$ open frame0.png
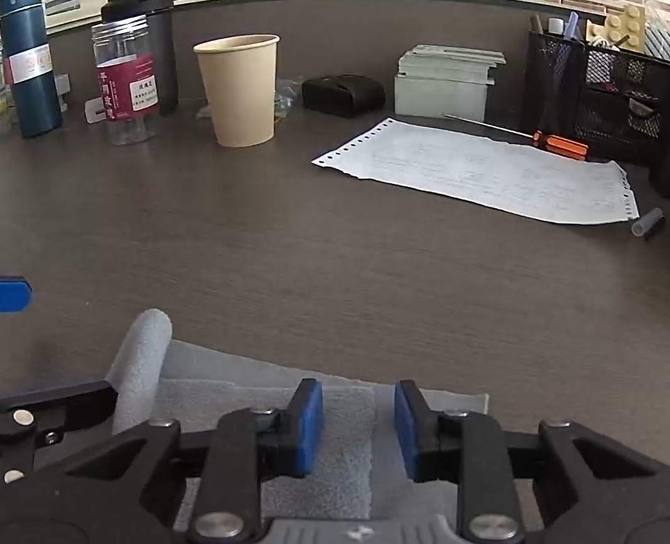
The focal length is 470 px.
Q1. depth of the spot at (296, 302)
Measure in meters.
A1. 0.225 m

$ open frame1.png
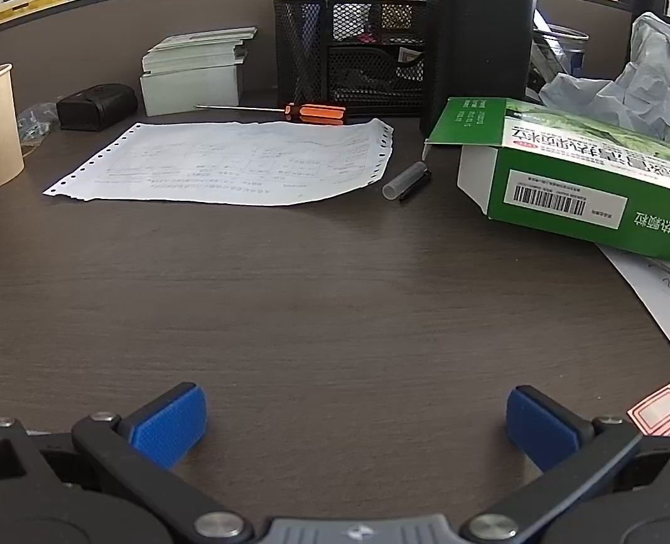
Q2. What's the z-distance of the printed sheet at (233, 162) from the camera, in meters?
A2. 0.310 m

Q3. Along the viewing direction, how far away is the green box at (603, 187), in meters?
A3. 0.197 m

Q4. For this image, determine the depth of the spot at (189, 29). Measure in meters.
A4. 0.411 m

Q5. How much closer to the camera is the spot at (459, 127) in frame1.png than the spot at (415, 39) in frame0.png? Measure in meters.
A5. 0.224 m

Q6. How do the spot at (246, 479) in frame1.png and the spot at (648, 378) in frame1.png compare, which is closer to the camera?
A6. the spot at (246, 479) in frame1.png

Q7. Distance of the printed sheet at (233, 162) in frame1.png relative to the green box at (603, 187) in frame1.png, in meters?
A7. 0.231 m

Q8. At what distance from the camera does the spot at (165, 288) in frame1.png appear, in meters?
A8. 0.208 m

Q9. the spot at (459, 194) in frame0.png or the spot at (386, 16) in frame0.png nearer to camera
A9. the spot at (459, 194) in frame0.png

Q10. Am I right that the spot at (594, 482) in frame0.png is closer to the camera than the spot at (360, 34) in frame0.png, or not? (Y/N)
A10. Y

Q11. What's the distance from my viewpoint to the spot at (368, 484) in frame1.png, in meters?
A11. 0.132 m

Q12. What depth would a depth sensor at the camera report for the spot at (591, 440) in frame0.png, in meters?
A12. 0.075 m

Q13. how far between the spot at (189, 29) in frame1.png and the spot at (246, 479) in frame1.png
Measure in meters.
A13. 0.432 m

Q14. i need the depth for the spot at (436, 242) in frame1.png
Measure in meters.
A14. 0.231 m

